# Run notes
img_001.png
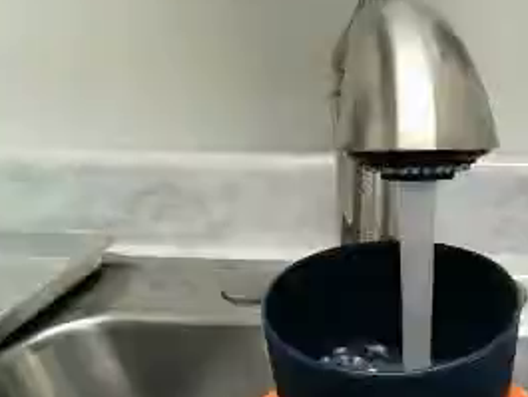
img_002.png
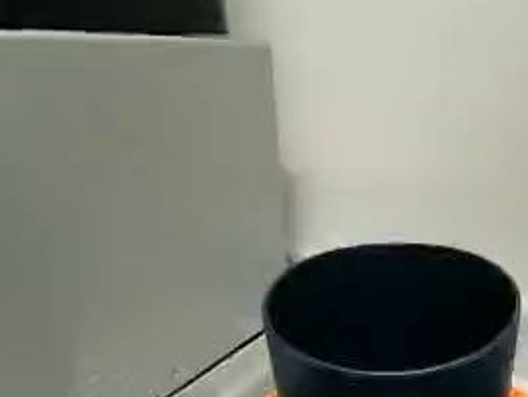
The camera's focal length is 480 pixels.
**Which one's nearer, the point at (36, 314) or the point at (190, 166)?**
That's the point at (36, 314).

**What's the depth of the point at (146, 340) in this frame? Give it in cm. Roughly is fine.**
The depth is 42 centimetres.

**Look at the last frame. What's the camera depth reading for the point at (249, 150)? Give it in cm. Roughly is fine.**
The point at (249, 150) sits about 50 centimetres away.

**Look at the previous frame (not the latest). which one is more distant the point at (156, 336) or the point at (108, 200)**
the point at (108, 200)

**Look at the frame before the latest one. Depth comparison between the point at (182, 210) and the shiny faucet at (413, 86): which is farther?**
the point at (182, 210)

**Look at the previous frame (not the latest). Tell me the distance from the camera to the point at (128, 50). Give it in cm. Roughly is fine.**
Around 51 centimetres.

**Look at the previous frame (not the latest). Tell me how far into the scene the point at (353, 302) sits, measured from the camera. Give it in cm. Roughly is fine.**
Somewhere near 15 centimetres.

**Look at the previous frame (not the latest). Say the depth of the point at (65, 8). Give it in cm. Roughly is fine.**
52 centimetres from the camera.

